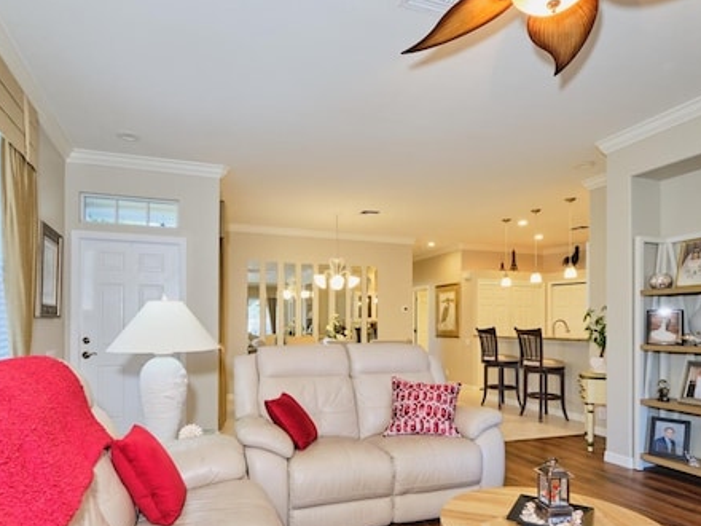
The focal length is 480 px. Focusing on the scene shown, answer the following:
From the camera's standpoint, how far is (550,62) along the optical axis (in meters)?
2.80

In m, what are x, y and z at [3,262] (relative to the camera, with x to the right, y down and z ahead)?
(-1.86, 0.00, 2.52)

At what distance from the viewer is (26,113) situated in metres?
2.89

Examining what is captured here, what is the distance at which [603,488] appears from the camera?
326cm

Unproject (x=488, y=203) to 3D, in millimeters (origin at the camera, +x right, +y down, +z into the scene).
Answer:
(1681, -722, 5941)

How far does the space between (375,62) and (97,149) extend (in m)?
2.70

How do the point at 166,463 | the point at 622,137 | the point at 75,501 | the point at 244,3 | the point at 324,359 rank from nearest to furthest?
the point at 75,501
the point at 166,463
the point at 244,3
the point at 324,359
the point at 622,137

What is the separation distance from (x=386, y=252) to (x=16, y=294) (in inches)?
243

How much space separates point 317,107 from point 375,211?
10.2 ft

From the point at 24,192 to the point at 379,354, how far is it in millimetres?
2453

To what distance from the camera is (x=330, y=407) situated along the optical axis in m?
3.05

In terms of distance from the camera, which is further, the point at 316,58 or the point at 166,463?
the point at 316,58

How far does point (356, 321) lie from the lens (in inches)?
319

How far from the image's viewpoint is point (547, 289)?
354 inches

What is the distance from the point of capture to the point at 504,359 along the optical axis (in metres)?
6.54

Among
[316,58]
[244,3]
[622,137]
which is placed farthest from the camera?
[622,137]

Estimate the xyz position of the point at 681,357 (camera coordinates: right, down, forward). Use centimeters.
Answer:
(258, 75, 376)

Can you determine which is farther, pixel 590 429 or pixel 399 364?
pixel 590 429

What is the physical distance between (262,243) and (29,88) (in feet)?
15.3

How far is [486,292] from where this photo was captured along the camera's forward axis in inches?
341

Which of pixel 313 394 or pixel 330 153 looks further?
pixel 330 153

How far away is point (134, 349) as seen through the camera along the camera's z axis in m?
2.56

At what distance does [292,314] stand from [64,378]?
19.5ft
